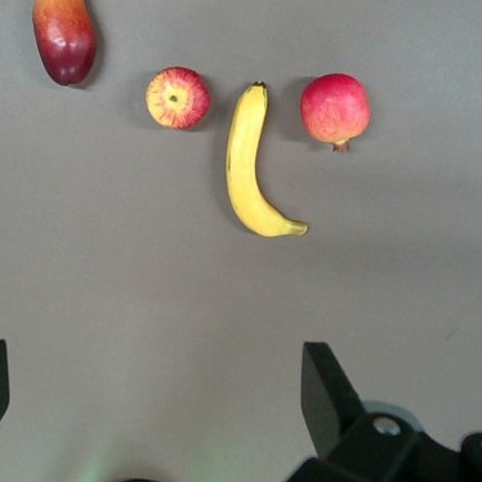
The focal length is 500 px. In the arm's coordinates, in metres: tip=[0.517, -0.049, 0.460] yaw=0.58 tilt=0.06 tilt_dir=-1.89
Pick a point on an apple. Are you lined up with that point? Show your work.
Apple: pixel (177, 96)
Going straight down, the gripper lands at: (196, 181)
Offset right in the image ~ -0.018 m
Offset up in the image ~ 0.104 m
Image right, in the arm's axes = (cos(yaw), sin(yaw)) = (cos(0.58), sin(0.58)) = (0.836, 0.548)
Image up, in the arm's axes = (-sin(yaw), cos(yaw)) = (-0.548, 0.836)
Move = offset right * image right + offset up * image up = -0.018 * (0.836, 0.548) + 0.104 * (-0.548, 0.836) = (-0.072, 0.077) m
New position = tip + move = (0.517, -0.049) + (-0.072, 0.077) = (0.445, 0.028) m
Length of the move = sqrt((-0.072)**2 + 0.077**2) = 0.105 m
Lined up (within 0.02 m)? 0.105 >= 0.02, so no
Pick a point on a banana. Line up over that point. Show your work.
Banana: pixel (260, 218)
Going straight down, the gripper lands at: (196, 181)
Offset right in the image ~ 0.076 m
Offset up in the image ~ -0.040 m
Image right, in the arm's axes = (cos(yaw), sin(yaw)) = (cos(0.58), sin(0.58)) = (0.836, 0.548)
Image up, in the arm's axes = (-sin(yaw), cos(yaw)) = (-0.548, 0.836)
Move = offset right * image right + offset up * image up = 0.076 * (0.836, 0.548) + (-0.040) * (-0.548, 0.836) = (0.085, 0.008) m
New position = tip + move = (0.517, -0.049) + (0.085, 0.008) = (0.602, -0.041) m
Length of the move = sqrt(0.085**2 + 0.008**2) = 0.085 m
Lined up before the move (within 0.02 m)? 0.085 >= 0.02, so no
